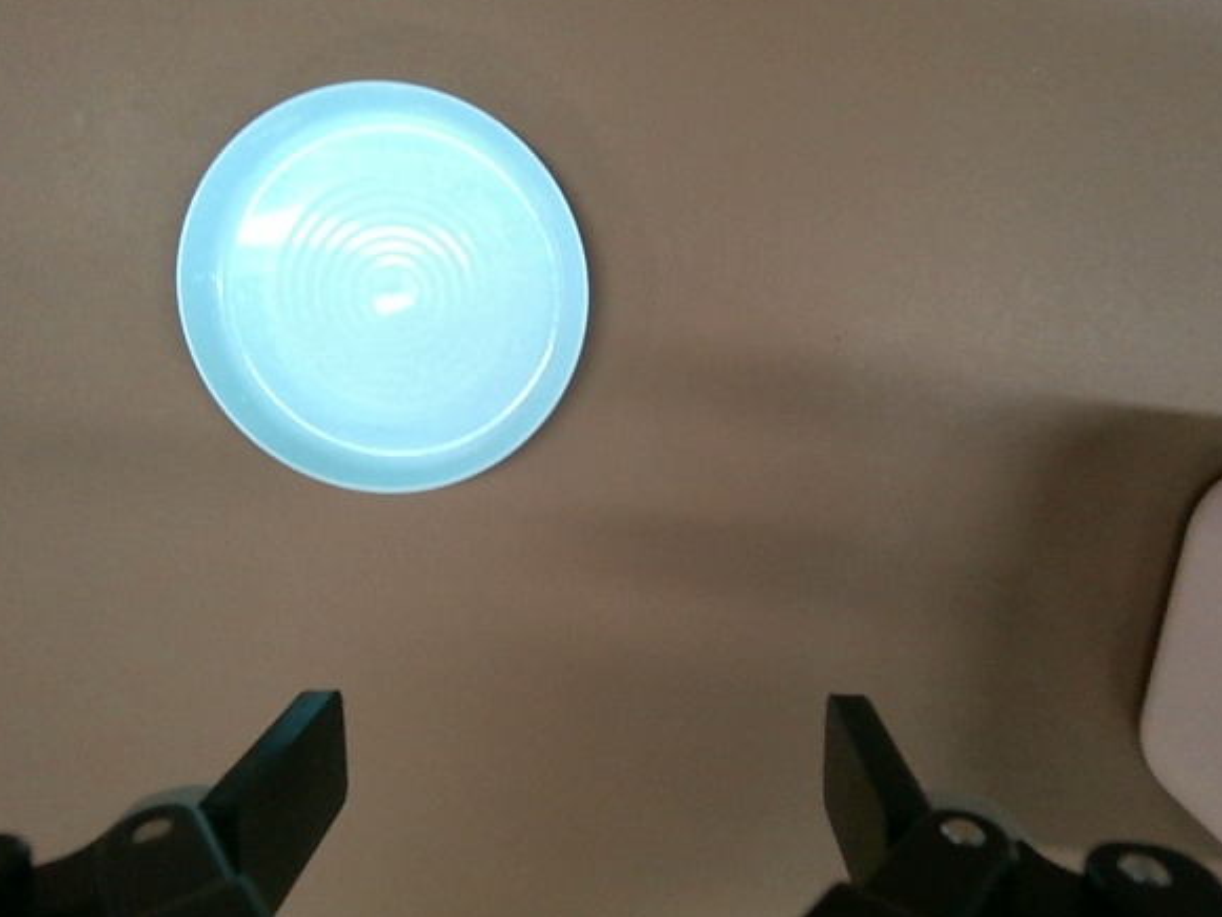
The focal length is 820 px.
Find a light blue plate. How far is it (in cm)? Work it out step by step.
Location: (383, 266)
Endpoints: (177, 287), (587, 287)
Size in pixels = 587 - 177 = 410 px
True size ~ 18.5 cm
Depth = focal length * true size / size in pixels = 820 * 18.5 / 410 = 37.0 cm
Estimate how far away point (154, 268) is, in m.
0.379
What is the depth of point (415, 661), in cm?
41.9
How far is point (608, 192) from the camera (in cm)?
39.0
